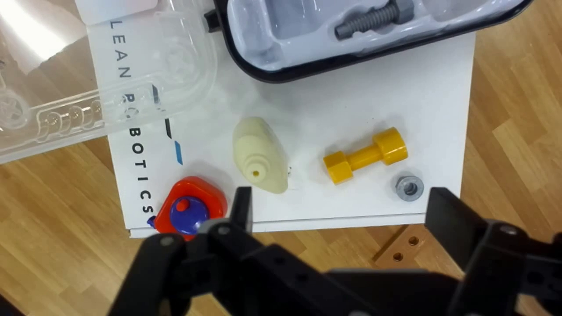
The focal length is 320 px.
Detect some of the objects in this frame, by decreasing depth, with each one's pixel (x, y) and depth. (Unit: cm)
brown block with holes: [401, 251], 43.5 cm
clear plastic lid: [65, 80], 31.0 cm
metal nut: [410, 188], 30.1 cm
white cardboard box: [423, 92], 27.9 cm
red and blue toy: [192, 201], 26.9 cm
yellow plastic dumbbell: [388, 146], 26.6 cm
grey bolt: [397, 12], 21.4 cm
cream plastic bottle: [259, 155], 20.8 cm

